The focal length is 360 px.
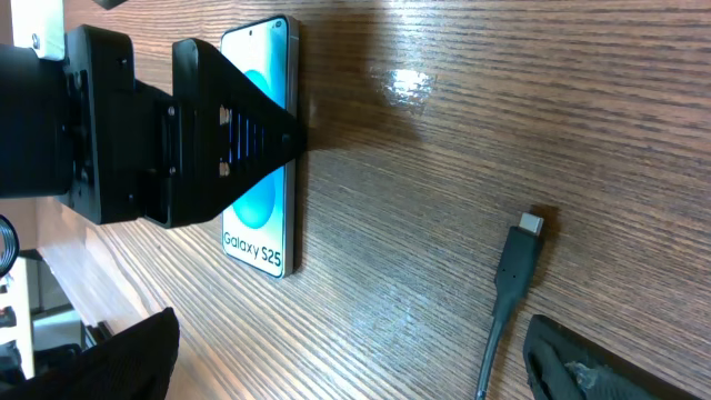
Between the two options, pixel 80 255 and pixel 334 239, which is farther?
pixel 80 255

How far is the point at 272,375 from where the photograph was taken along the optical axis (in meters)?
0.240

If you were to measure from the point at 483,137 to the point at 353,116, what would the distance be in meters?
0.065

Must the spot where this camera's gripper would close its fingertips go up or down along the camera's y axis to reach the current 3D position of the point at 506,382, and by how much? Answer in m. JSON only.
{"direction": "down", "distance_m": 0.037}

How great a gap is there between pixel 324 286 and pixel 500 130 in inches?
4.77

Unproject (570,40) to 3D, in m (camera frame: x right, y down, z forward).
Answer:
(0.070, -0.051, 0.115)

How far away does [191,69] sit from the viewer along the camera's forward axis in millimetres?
128

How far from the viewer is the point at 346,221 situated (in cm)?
18.4

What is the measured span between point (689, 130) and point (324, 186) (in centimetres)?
14.3

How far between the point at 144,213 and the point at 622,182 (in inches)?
6.55

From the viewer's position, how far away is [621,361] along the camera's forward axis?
0.068 metres

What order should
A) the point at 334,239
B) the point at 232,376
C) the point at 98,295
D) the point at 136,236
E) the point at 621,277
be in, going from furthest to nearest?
the point at 98,295 → the point at 136,236 → the point at 232,376 → the point at 334,239 → the point at 621,277

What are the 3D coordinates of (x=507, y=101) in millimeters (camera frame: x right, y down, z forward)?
(56, -35, 129)

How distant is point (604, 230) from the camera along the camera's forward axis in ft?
0.374

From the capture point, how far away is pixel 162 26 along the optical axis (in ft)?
0.966

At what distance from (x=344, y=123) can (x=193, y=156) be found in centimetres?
7.5

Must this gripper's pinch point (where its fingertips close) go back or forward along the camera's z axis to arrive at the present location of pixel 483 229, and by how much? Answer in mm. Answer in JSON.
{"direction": "forward", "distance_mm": 44}

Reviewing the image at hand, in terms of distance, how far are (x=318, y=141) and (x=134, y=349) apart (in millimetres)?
134

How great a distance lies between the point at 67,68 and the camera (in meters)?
0.129

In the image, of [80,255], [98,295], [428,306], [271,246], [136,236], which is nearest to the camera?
[428,306]

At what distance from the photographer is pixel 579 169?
11.7cm

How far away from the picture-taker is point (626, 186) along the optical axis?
0.109 meters

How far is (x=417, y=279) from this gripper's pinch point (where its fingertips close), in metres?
0.072

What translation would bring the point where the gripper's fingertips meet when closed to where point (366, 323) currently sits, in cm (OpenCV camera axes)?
(0.7, 2.9, 8.8)

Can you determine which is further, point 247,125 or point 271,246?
point 271,246

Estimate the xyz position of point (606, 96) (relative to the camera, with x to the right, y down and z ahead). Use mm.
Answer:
(79, -32, 111)

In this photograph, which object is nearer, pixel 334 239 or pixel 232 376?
pixel 334 239
